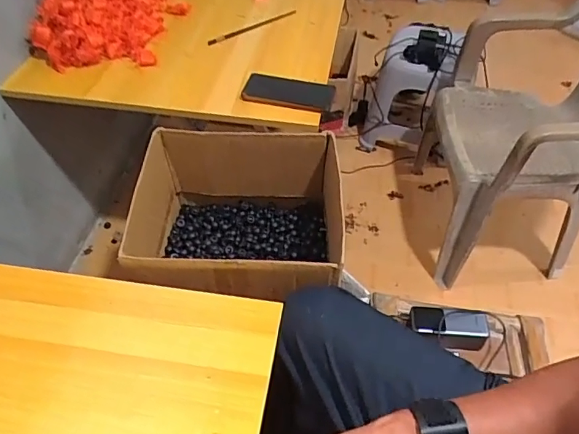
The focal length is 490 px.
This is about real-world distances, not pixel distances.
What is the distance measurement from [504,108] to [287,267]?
888mm

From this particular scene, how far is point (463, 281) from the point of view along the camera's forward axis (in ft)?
4.09

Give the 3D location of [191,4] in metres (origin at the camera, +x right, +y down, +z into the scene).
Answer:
(-0.215, -0.467, 1.073)

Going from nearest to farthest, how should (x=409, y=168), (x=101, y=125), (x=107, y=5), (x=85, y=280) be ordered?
(x=85, y=280), (x=107, y=5), (x=101, y=125), (x=409, y=168)

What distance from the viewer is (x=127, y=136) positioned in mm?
1427

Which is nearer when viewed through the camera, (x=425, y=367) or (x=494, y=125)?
(x=425, y=367)

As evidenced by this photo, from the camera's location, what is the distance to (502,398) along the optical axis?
37.6 cm

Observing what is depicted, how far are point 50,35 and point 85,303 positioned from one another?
0.58m

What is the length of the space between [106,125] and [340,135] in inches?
28.57

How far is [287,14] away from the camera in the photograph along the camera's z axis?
108.5 cm

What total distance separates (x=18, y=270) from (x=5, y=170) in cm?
42.1

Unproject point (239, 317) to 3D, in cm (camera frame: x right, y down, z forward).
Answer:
(-6.0, 12.0, 58.5)

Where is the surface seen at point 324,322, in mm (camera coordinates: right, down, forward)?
(39, 117, 543)

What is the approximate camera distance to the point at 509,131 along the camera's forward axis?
1206mm

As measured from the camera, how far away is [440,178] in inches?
58.37

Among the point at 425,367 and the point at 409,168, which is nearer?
the point at 425,367

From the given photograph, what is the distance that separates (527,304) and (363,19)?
131.7cm

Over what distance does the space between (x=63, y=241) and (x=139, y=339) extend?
0.69m

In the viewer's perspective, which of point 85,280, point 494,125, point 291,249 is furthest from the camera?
point 494,125

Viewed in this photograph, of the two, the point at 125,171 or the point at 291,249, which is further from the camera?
the point at 125,171

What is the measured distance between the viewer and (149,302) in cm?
59.6

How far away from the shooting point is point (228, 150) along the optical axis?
813 millimetres

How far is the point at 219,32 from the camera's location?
1.04 metres
